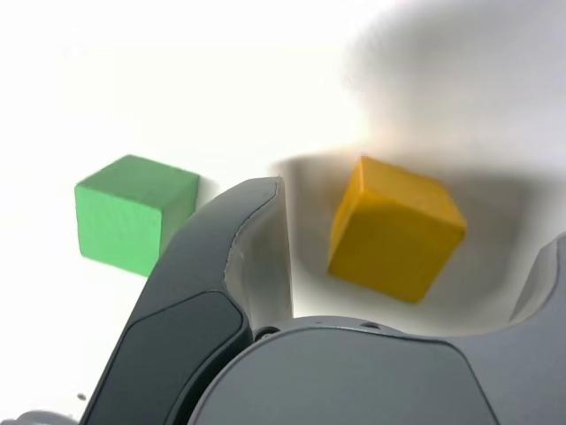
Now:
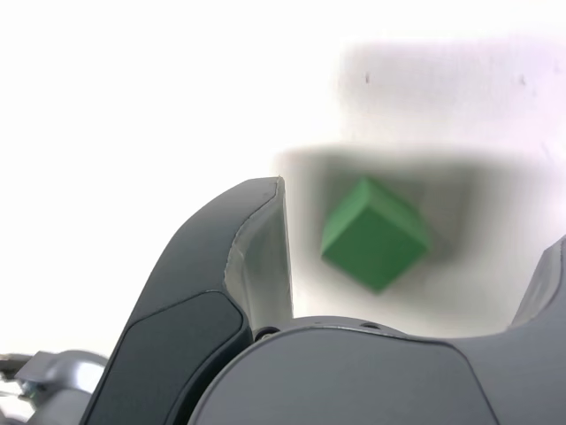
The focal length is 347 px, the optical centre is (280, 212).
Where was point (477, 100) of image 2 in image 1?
[172, 36]
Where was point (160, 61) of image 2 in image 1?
out of view
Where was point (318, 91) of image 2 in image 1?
[40, 91]
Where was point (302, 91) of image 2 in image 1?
[29, 97]
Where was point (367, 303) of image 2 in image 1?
hidden
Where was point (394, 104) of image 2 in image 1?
[106, 75]
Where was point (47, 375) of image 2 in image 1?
out of view
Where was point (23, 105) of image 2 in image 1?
out of view
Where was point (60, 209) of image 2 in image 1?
out of view
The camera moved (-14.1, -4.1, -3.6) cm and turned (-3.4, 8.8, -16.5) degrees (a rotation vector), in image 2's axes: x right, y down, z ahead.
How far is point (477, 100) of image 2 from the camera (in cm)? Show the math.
Match in image 1: (172, 36)
Lens distortion: small
Corrected for the turn = (172, 36) rotated by (3.4, -8.8, 16.5) degrees = (170, -34)
Disparity in x = 170 - 477 = -307 px
Pixels from centre = 170 - 280 = -110 px
Depth = (focal length * move right - pixels from centre * move ahead) / disparity = (347 * (-14.1) - (-110) * (-3.6)) / (-307) = (-4892.7 - 396) / (-307) = -5288.7 / (-307) = 17.2 cm
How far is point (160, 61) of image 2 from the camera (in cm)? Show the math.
Match in image 1: out of view, so can't triangulate
Depth by eye ~ 19.1 cm
